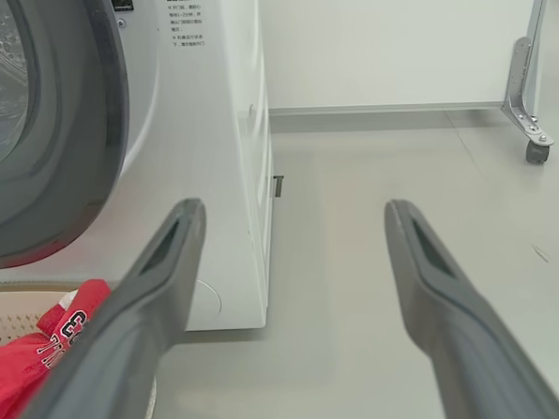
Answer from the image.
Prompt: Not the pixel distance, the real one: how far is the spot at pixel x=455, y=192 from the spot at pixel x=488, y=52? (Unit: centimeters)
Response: 34.1 cm

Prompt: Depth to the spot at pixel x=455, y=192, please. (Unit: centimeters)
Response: 90.1 cm

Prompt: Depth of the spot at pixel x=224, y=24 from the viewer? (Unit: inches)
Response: 14.9 in

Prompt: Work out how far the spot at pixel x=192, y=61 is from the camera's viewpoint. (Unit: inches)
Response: 15.6 in

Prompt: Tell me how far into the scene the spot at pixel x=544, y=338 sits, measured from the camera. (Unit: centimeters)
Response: 62.4 cm

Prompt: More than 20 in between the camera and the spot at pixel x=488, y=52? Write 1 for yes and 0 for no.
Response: 1

